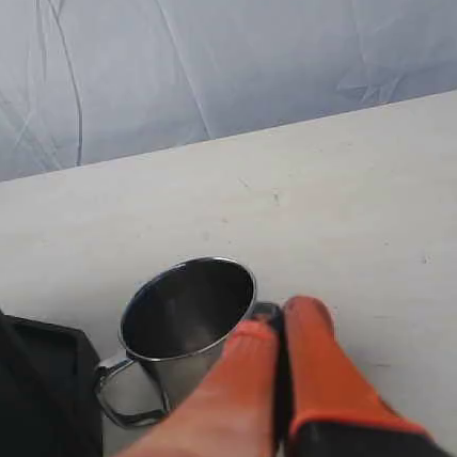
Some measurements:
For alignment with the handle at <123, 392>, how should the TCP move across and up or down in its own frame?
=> left by 11 centimeters / down by 19 centimeters
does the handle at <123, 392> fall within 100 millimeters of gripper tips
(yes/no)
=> no
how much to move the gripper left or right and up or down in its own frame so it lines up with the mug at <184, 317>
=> left by 7 centimeters / down by 13 centimeters
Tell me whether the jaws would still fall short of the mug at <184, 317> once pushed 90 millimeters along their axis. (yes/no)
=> yes
